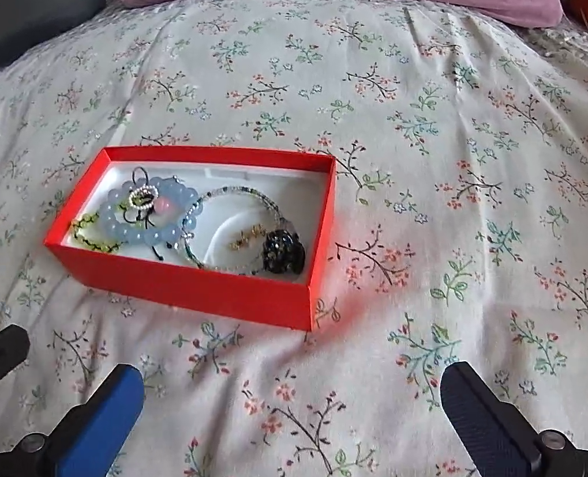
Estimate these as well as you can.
The distance between the lens and the spot at (x=442, y=209) is 246mm.
Of the two, the spot at (x=457, y=1) and the spot at (x=335, y=81), the one nearest the camera is the spot at (x=335, y=81).
The distance from the spot at (x=376, y=231) to the spot at (x=431, y=454) is 150mm.
Going straight from the spot at (x=344, y=312) to the spot at (x=457, y=1) covers 567mm.
